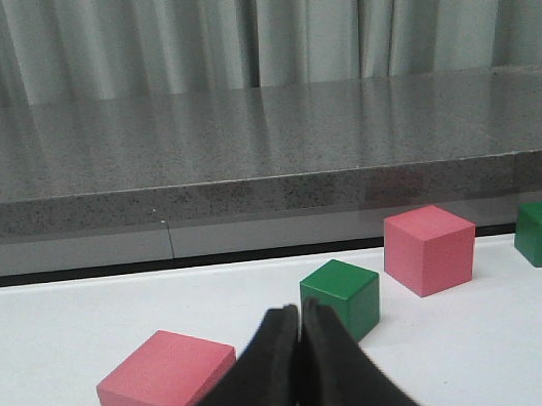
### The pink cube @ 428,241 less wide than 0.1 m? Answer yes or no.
yes

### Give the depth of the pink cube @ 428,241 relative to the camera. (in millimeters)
The pink cube @ 428,241 sits about 448 mm away.

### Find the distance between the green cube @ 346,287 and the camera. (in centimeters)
Maybe 40.3 cm.

